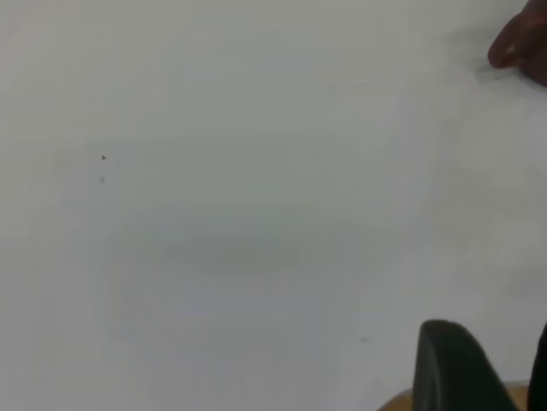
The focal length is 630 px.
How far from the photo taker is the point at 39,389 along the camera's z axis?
45.7 cm

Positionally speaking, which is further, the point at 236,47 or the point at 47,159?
the point at 236,47

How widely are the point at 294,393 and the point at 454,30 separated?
36.8 cm

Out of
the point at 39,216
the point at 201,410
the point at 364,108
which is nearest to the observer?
the point at 201,410

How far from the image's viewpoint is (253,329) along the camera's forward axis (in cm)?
48.0

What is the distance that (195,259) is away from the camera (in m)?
0.502

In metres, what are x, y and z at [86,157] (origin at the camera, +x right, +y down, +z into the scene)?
(-0.159, -0.041, 0.539)

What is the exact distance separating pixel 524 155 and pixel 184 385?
0.341m

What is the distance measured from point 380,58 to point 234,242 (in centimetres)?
22.4

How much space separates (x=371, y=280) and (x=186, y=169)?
0.179 metres

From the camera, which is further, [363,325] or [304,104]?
[304,104]

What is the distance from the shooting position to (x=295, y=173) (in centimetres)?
53.8

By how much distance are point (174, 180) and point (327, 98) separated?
156mm

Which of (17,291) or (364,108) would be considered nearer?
(17,291)

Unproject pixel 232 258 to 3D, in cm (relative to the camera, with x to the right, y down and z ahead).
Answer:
(-3.3, 4.3, 50.4)

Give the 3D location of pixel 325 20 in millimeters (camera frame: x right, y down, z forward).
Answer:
(49, -175, 608)

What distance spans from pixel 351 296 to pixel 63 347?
0.725ft

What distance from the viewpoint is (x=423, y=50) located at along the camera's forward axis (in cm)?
59.6

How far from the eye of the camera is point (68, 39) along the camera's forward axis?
0.590 metres

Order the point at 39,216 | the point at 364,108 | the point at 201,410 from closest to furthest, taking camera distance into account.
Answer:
the point at 201,410, the point at 39,216, the point at 364,108

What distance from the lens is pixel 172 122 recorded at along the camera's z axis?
556 mm

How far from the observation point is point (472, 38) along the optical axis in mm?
603

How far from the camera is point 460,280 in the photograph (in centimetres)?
50.1
